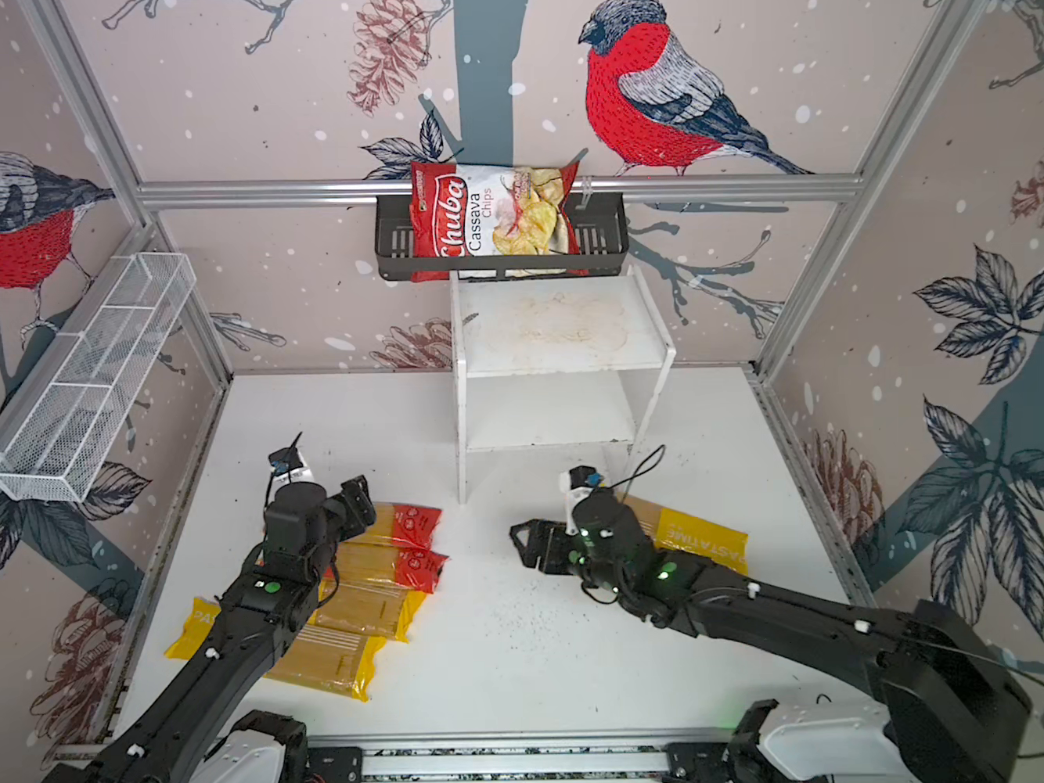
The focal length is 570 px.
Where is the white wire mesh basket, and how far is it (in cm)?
(105, 364), 81.7 cm
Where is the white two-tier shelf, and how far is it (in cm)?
(574, 364), 78.2 cm
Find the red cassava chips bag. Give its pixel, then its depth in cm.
(457, 209), 88.1 cm
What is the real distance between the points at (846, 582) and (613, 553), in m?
0.578
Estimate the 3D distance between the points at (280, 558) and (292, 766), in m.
0.248
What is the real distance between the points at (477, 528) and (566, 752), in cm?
36.4
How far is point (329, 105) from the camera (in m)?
0.881
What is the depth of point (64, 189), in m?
0.815
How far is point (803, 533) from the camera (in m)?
0.996
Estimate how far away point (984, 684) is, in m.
0.439
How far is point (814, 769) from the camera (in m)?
0.594
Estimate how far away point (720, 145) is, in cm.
92.4
